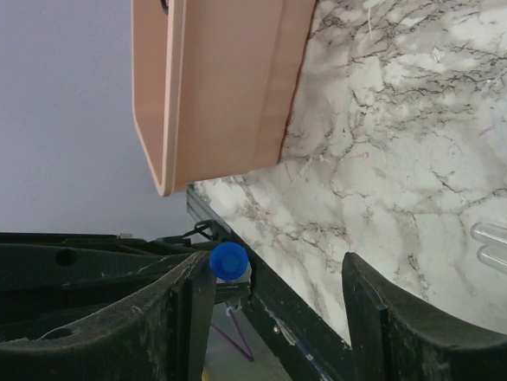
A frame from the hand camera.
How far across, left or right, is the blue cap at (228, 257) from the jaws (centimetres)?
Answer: left by 1.6 cm
